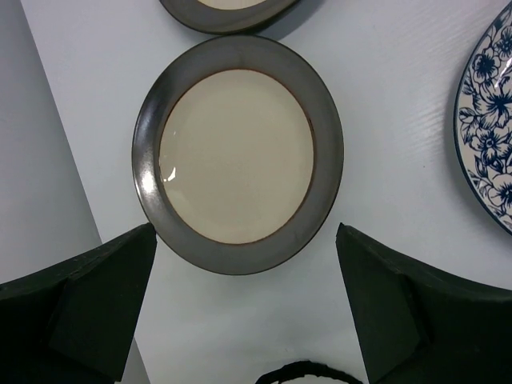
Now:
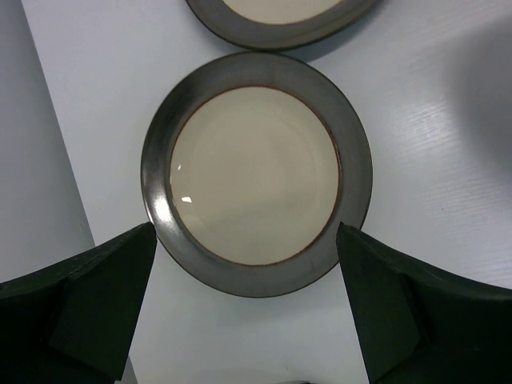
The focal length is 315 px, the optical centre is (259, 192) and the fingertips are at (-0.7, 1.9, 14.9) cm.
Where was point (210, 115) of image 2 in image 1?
[191, 104]
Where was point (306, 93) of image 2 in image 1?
[274, 68]
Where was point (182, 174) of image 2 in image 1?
[170, 162]
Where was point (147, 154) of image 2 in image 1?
[137, 147]
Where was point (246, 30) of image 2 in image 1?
[213, 18]
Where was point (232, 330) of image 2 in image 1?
[228, 311]
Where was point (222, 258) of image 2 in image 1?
[211, 240]
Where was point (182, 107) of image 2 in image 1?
[164, 99]
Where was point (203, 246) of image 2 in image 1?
[193, 229]
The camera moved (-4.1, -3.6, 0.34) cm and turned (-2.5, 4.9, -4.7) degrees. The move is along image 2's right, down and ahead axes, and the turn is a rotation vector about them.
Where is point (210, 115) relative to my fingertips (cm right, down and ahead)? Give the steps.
Match in image 1: (191, 104)
Lens distortion: small
With the camera's turn undone = (191, 104) rotated by (2.5, -4.9, 4.7) degrees = (169, 80)
Shift in x = 169 - 210 = -41 px
Pixels from centre = 169 - 259 = -90 px
Depth = (focal length · move right - pixels from centre · move ahead) / shift = (315 · (-4.1) - (-90) · 0.34) / (-41) = (-1291.5 - (-30.6)) / (-41) = -1260.9 / (-41) = 30.8 cm
Right of the camera = (x - centre x) · depth / focal length = (210 - 259) · 30.8 / 315 = -4.8 cm
Down from the camera = (y - centre y) · depth / focal length = (115 - 192) · 30.8 / 315 = -7.5 cm
From the fingertips = (right, down, depth) - fingertips = (-4.8, -7.5, 30.8) - (-0.7, 1.9, 14.9) = (-4.1, -9.4, 15.9) cm
Would the fingertips close on that exact spot? no
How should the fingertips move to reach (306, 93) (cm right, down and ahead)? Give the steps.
Match in image 1: (274, 68)
Lens distortion: small
With the camera's turn undone = (274, 68) rotated by (2.5, -4.9, 4.7) degrees = (258, 53)
Shift in x = 258 - 306 = -48 px
Pixels from centre = 258 - 259 = -1 px
Depth = (focal length · move right - pixels from centre · move ahead) / shift = (315 · (-4.1) - (-1) · 0.34) / (-48) = (-1291.5 - (-0.34)) / (-48) = -1291.16 / (-48) = 26.9 cm
Right of the camera = (x - centre x) · depth / focal length = (306 - 259) · 26.9 / 315 = 4.0 cm
Down from the camera = (y - centre y) · depth / focal length = (93 - 192) · 26.9 / 315 = -8.5 cm
From the fingertips = (right, down, depth) - fingertips = (4.0, -8.5, 26.9) - (-0.7, 1.9, 14.9) = (4.7, -10.4, 12.0) cm
Would the fingertips close on that exact spot? no
